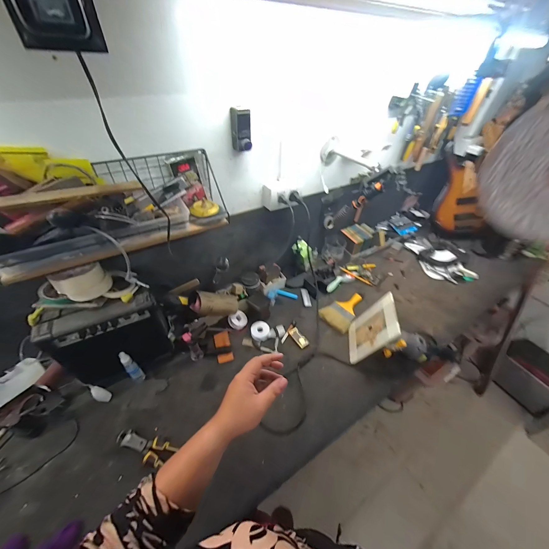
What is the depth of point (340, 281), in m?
0.997
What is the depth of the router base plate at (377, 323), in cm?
74.9
